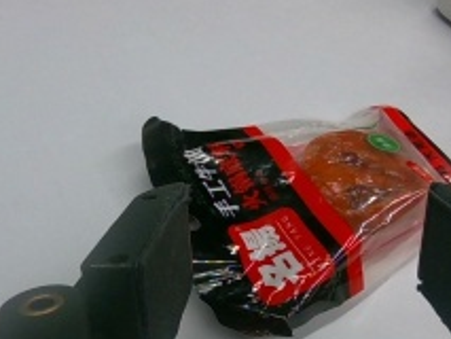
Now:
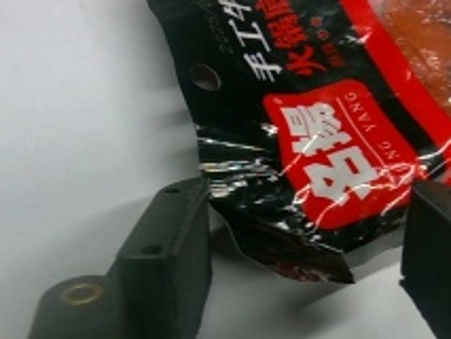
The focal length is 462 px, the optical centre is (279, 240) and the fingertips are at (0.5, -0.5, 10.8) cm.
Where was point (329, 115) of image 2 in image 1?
[271, 232]
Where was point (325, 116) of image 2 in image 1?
[269, 234]
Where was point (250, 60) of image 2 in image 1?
[218, 205]
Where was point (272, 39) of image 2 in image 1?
[231, 188]
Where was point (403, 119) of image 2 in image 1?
[318, 229]
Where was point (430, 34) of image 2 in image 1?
[333, 170]
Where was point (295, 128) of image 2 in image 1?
[250, 244]
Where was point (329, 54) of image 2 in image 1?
[269, 193]
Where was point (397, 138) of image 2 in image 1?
[314, 242]
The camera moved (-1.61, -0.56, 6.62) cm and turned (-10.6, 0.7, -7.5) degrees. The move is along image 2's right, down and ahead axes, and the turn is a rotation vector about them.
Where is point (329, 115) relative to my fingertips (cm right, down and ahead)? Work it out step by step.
Same point in image 1: (271, 232)
Lens distortion: small
With the camera's turn undone = (271, 232) rotated by (10.6, -0.7, 7.5) degrees = (272, 144)
Parallax in x = 272 - 329 = -57 px
Pixels from centre = 272 - 279 = -7 px
Depth = (focal length · move right - pixels from centre · move ahead) / parallax = (462 · (-1.61) - (-7) · 6.62) / (-57) = (-743.82 - (-46.34)) / (-57) = -697.48 / (-57) = 12.2 cm
Right of the camera = (x - centre x) · depth / focal length = (329 - 279) · 12.2 / 462 = 1.3 cm
Down from the camera = (y - centre y) · depth / focal length = (115 - 240) · 12.2 / 462 = -3.3 cm
Offset = (right, down, depth) - fingertips = (1.3, -3.3, 12.2) - (0.5, -0.5, 10.8) = (0.8, -2.8, 1.4) cm
Would the fingertips close on that exact spot? no
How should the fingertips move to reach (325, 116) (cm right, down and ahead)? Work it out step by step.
Same point in image 1: (269, 234)
Lens distortion: small
With the camera's turn undone = (269, 234) rotated by (10.6, -0.7, 7.5) degrees = (270, 146)
Parallax in x = 270 - 325 = -55 px
Pixels from centre = 270 - 279 = -9 px
Depth = (focal length · move right - pixels from centre · move ahead) / parallax = (462 · (-1.61) - (-9) · 6.62) / (-55) = (-743.82 - (-59.58)) / (-55) = -684.24 / (-55) = 12.4 cm
Right of the camera = (x - centre x) · depth / focal length = (325 - 279) · 12.4 / 462 = 1.2 cm
Down from the camera = (y - centre y) · depth / focal length = (116 - 240) · 12.4 / 462 = -3.3 cm
Offset = (right, down, depth) - fingertips = (1.2, -3.3, 12.4) - (0.5, -0.5, 10.8) = (0.7, -2.8, 1.6) cm
Would the fingertips close on that exact spot? no
